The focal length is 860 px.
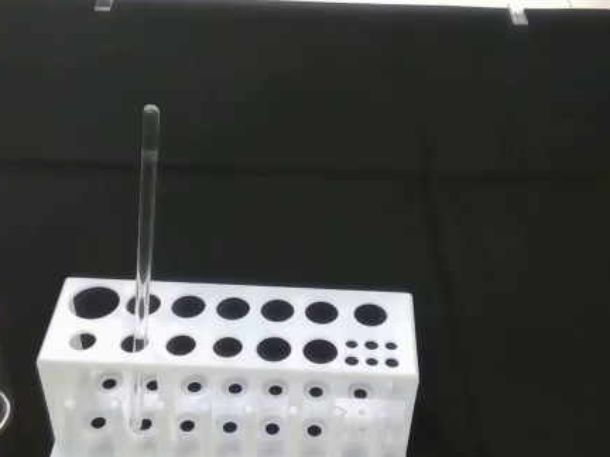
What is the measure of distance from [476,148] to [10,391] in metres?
0.48

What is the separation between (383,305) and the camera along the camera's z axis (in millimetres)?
562

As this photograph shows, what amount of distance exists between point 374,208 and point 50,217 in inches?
11.05

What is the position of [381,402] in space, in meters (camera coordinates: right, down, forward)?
(0.048, 0.110, 0.543)

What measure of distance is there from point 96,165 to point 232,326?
31.7 centimetres

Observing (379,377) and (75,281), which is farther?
(75,281)

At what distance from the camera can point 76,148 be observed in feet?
2.68

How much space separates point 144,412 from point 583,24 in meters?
0.74

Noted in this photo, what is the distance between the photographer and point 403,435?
55.8 centimetres

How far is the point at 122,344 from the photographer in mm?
534

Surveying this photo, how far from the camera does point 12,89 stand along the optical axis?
88.3 centimetres

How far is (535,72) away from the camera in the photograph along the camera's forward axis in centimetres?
95.7

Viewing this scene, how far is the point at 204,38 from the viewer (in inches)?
38.48

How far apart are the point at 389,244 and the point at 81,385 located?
11.75 inches

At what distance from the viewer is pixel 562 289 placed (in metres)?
0.70

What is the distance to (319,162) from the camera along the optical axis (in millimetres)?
816

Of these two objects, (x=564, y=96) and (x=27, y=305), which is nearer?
(x=27, y=305)

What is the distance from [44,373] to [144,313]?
2.77 inches

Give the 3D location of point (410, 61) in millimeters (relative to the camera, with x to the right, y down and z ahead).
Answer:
(118, -188, 962)

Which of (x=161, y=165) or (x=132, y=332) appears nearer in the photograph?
(x=132, y=332)

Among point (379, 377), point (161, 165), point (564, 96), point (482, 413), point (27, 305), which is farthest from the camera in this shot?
point (564, 96)

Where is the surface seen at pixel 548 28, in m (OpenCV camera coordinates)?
(0.294, -0.242, 1.034)

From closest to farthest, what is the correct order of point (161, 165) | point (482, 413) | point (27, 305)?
point (482, 413), point (27, 305), point (161, 165)
